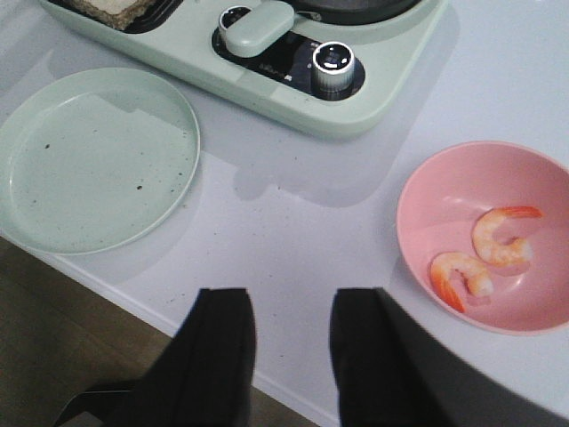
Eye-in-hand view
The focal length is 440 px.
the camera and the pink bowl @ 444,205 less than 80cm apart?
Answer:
yep
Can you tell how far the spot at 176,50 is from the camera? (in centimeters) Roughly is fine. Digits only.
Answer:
37
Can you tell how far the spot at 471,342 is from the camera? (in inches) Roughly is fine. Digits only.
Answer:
12
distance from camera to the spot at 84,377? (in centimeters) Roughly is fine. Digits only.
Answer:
107
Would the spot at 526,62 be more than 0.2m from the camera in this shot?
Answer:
yep
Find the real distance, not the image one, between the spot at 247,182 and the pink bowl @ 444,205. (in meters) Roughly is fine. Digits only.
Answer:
0.16
